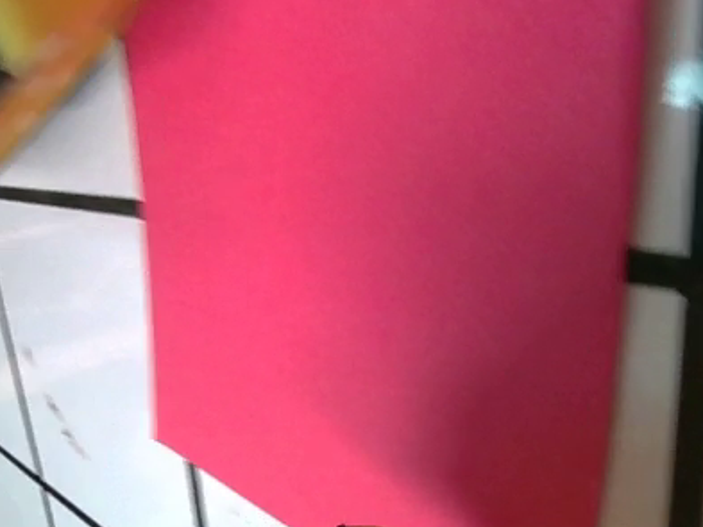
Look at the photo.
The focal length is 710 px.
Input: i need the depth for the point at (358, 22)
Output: The camera depth at the point at (358, 22) is 0.092 meters.
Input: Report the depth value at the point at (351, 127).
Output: The camera's distance to the point at (351, 127) comes out to 0.096 meters.
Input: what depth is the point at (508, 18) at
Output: The camera depth at the point at (508, 18) is 0.078 meters.
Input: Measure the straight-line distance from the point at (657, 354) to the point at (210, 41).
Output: The point at (210, 41) lies at a distance from the point at (657, 354) of about 0.079 meters.
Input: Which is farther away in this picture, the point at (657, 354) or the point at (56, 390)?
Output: In this photo, of the point at (657, 354) and the point at (56, 390), the more distant one is the point at (56, 390).
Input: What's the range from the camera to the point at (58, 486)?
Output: As far as I can tell, the point at (58, 486) is 0.219 meters from the camera.
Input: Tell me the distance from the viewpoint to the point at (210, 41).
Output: The camera depth at the point at (210, 41) is 0.112 meters.
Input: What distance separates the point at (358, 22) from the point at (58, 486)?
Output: The estimated distance from the point at (58, 486) to the point at (358, 22) is 0.189 meters.
